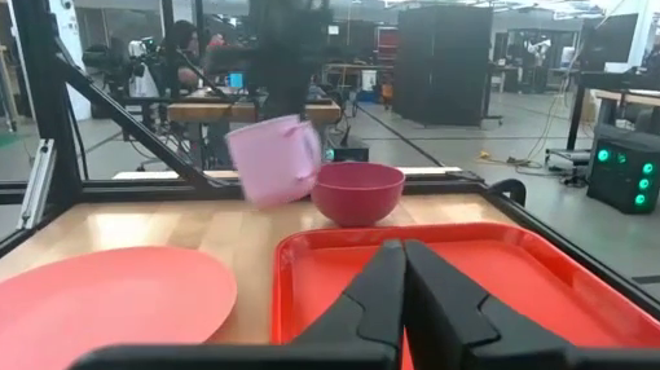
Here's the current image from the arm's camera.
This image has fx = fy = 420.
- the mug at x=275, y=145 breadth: 9.6 centimeters
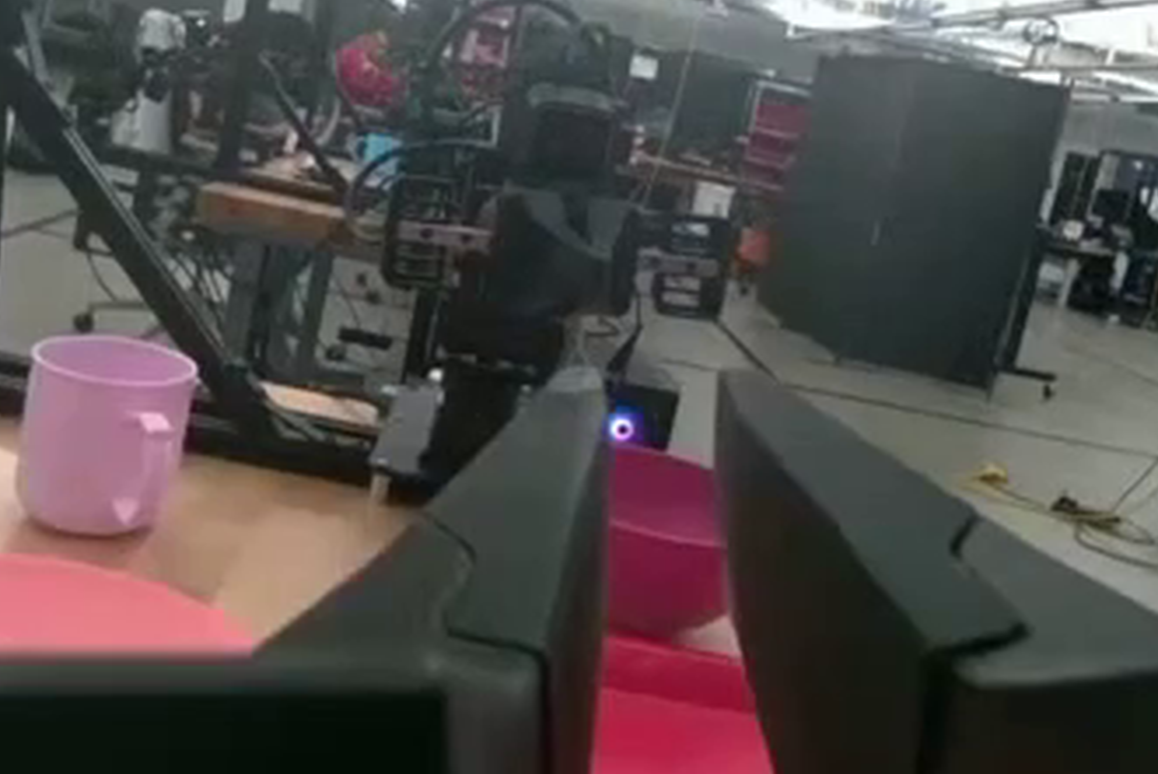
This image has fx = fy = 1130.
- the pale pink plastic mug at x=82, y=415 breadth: 8.2 centimeters
